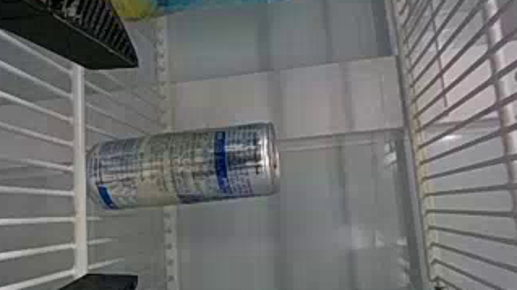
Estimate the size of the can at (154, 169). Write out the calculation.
Actual size ~ 13.1 cm
Opposite edges: (88, 177), (277, 157)
Size in the image = sqrt((277 - 88)**2 + (177 - 157)**2) = 190 px
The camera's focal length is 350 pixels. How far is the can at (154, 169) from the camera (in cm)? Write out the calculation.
Distance from the camera = focal length * actual size / size in the image = 350 * 13.1 / 190 = 24.1 cm
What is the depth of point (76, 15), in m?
0.126
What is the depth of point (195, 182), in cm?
23.3
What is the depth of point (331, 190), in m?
0.400
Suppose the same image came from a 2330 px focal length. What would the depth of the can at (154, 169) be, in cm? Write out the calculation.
Distance from the camera = focal length * actual size / size in the image = 2330 * 13.1 / 190 = 160.6 cm
